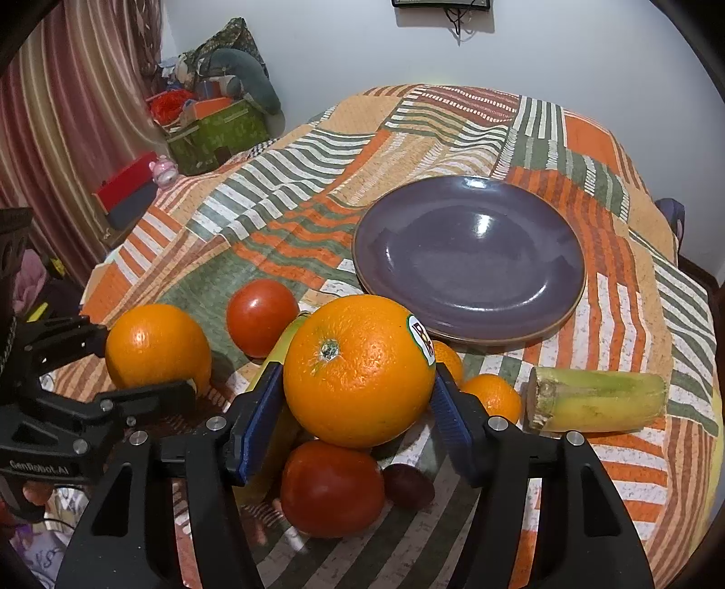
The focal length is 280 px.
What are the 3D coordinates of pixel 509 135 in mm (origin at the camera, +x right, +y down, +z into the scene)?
(243, -259, 334)

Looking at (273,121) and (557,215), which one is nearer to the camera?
(557,215)

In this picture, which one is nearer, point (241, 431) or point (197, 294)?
point (241, 431)

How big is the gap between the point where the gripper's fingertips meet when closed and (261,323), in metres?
0.067

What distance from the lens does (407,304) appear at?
181 millimetres

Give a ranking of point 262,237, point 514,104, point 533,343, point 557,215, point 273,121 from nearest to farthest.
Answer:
point 533,343 → point 557,215 → point 262,237 → point 514,104 → point 273,121

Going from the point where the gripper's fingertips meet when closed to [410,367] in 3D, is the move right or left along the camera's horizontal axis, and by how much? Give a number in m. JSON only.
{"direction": "right", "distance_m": 0.018}

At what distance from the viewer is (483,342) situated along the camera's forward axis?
0.149 meters

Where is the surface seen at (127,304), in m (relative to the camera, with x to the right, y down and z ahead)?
(-0.263, 0.005, 0.246)

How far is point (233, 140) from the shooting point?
1.184m

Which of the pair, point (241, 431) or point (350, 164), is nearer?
point (241, 431)

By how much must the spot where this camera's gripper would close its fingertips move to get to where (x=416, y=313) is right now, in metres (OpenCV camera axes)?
(0.038, -0.028, 0.044)

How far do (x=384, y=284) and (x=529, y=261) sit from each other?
12.0 cm

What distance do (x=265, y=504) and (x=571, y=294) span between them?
0.225 m

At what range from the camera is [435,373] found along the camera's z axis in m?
0.102

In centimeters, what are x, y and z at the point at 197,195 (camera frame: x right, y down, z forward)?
(-20.1, -13.3, 30.0)

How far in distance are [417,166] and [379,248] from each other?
17.6 centimetres

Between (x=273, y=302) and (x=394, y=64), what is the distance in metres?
1.295

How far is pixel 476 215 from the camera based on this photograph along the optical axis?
231 millimetres

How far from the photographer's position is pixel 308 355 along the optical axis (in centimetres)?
9.9

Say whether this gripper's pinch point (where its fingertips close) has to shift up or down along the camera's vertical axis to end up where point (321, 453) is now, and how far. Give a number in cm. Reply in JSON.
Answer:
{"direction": "down", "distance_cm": 2.4}

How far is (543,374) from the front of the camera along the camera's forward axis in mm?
109

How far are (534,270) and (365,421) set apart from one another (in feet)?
0.584

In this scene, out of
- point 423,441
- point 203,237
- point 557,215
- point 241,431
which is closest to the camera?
point 241,431

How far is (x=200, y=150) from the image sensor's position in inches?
44.23

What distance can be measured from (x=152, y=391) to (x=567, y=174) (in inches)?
17.71

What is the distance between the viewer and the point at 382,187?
302mm
